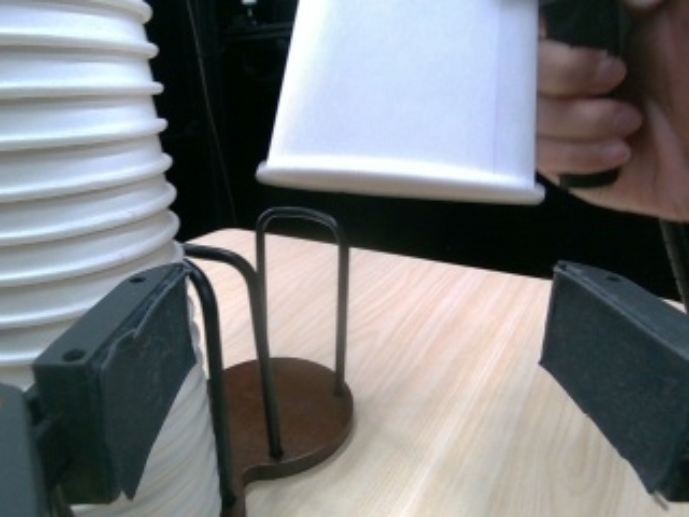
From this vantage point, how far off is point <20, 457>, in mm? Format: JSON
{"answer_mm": 49}
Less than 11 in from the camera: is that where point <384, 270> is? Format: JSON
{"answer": false}
